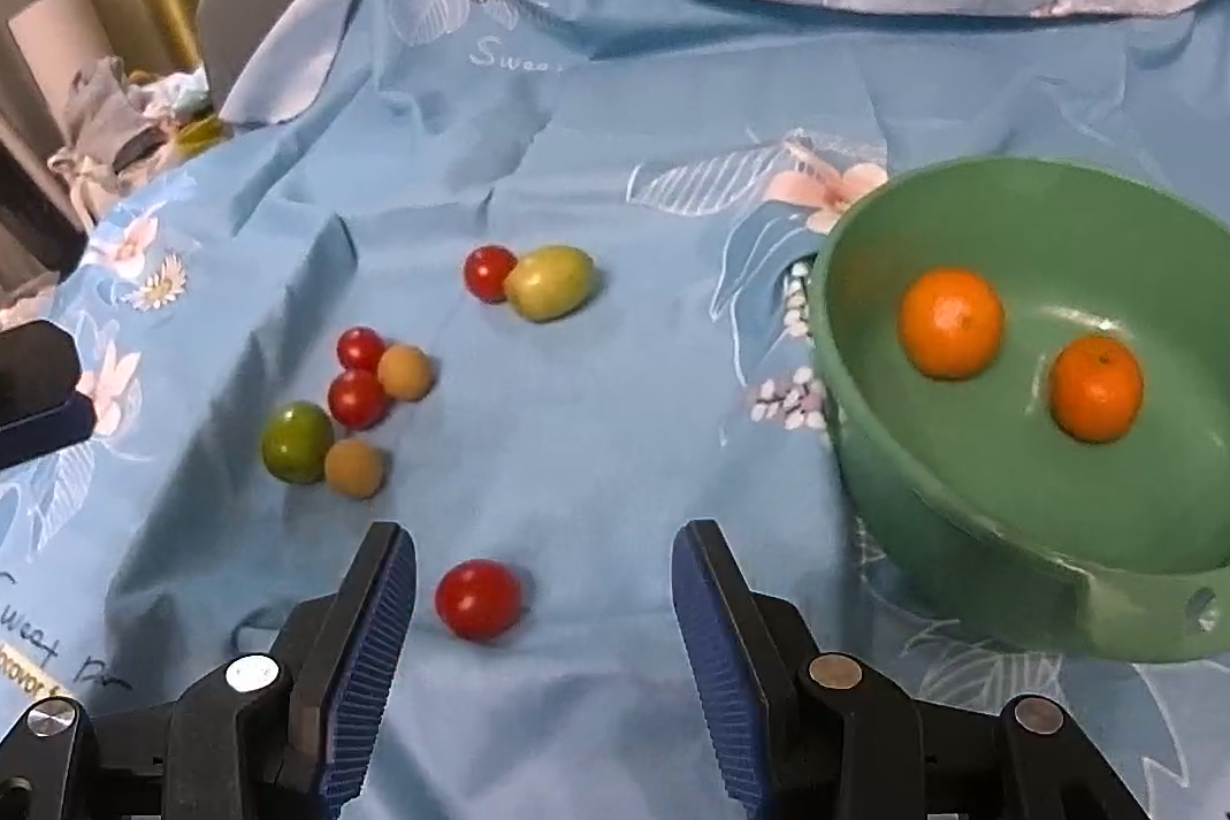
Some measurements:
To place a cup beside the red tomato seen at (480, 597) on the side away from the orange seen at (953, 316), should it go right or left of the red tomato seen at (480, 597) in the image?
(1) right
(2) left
(2)
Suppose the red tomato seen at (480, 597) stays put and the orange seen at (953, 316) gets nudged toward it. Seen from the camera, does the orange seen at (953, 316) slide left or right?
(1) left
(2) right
(1)
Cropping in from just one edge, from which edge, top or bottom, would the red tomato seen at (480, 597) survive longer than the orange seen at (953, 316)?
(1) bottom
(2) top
(2)
